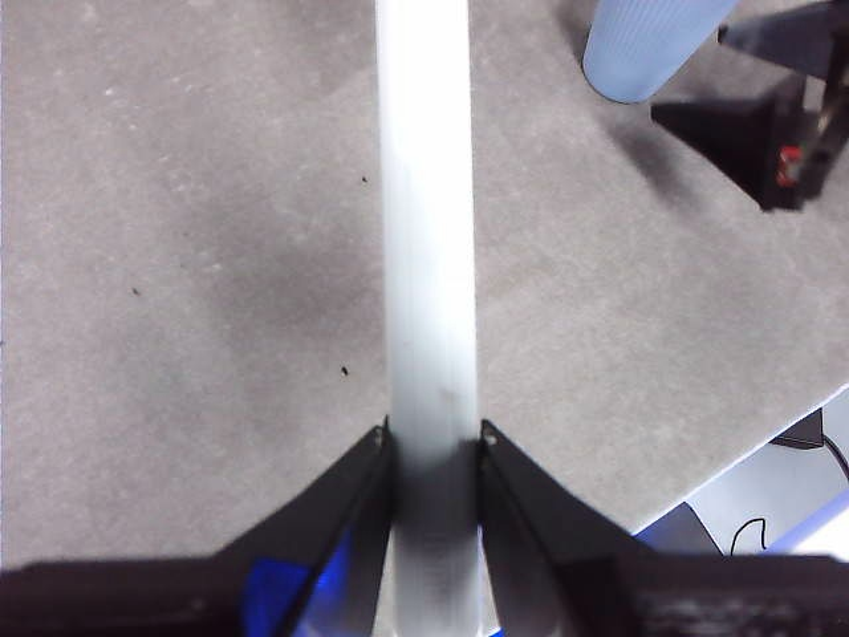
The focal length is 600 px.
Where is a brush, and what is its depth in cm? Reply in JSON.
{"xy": [427, 226], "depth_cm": 11.5}
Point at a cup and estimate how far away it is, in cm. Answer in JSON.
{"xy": [649, 47], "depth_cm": 35.0}
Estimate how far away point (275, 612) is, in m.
0.063
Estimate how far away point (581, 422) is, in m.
0.340
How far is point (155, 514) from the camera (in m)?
0.304
